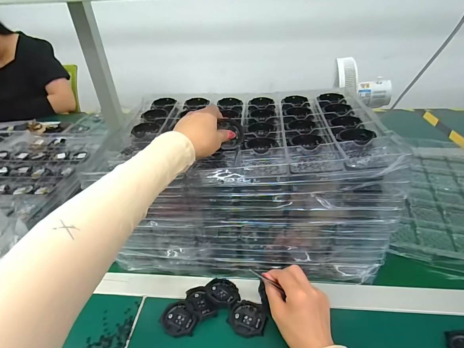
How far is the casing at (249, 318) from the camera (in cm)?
39.5
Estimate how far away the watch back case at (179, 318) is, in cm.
39.9
